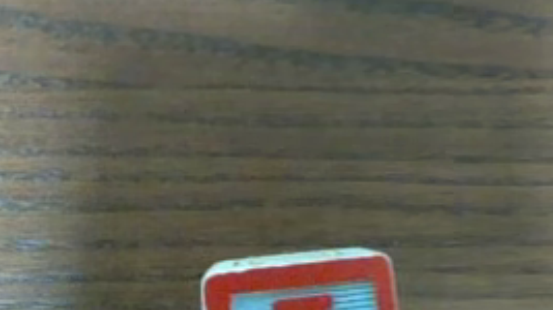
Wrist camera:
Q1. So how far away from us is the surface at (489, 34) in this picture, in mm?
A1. About 144 millimeters

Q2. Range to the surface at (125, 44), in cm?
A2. About 14.1 centimeters

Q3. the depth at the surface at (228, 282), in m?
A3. About 0.103 meters

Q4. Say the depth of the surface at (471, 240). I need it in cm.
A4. About 13.9 centimeters

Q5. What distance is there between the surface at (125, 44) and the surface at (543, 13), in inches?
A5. About 3.6 inches

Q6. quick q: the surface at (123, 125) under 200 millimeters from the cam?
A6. Yes

